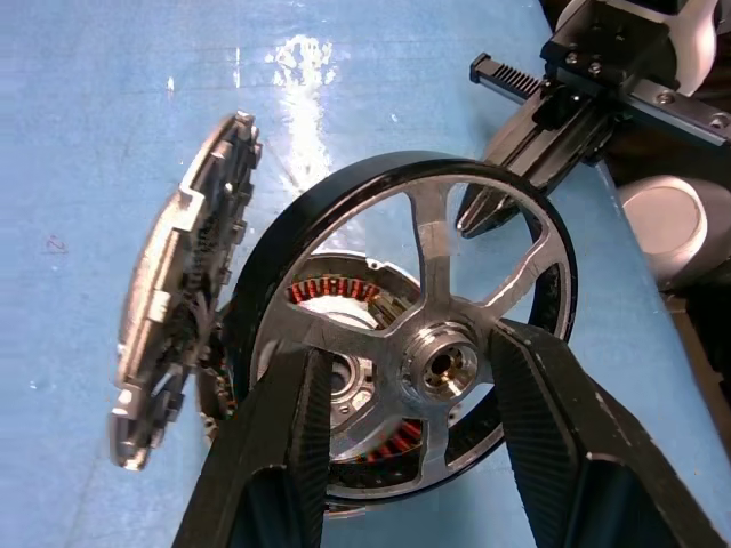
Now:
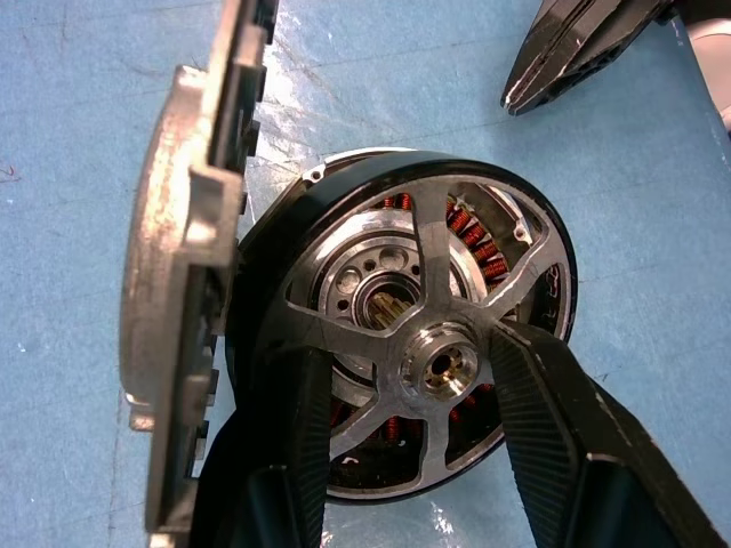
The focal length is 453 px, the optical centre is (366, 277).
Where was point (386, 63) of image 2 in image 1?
hidden
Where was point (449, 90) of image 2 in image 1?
hidden
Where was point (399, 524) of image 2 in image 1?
out of view
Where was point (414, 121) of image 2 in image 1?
[380, 239]
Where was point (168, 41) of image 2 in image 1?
hidden
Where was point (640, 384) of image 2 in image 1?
hidden
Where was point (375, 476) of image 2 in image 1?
moved
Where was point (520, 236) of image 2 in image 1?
hidden
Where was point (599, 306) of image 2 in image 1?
hidden
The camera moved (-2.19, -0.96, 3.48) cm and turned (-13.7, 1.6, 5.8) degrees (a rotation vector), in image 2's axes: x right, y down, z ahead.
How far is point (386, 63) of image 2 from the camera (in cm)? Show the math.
In image 1: hidden, so can't triangulate
Depth by eye ~ 17.5 cm
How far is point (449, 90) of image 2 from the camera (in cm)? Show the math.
In image 1: hidden, so can't triangulate
Depth by eye ~ 17.7 cm
